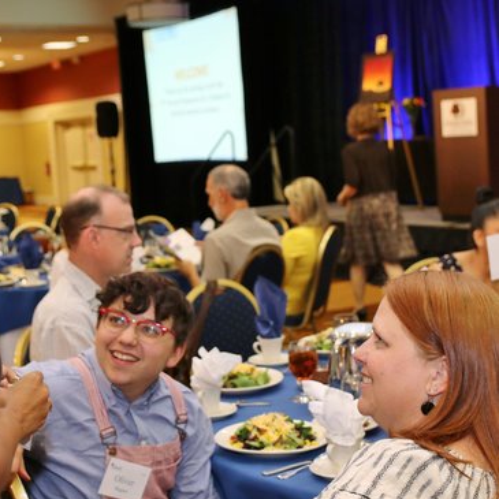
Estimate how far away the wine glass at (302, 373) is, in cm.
285.4
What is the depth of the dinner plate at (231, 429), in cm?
242.5
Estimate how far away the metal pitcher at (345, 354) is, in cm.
261.3
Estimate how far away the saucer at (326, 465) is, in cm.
222.4
